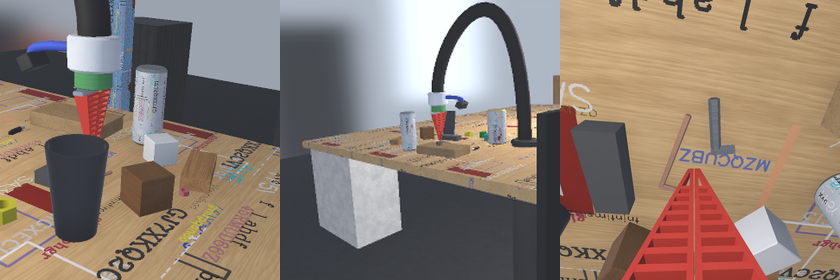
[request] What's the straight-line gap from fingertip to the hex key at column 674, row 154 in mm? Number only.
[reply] 22
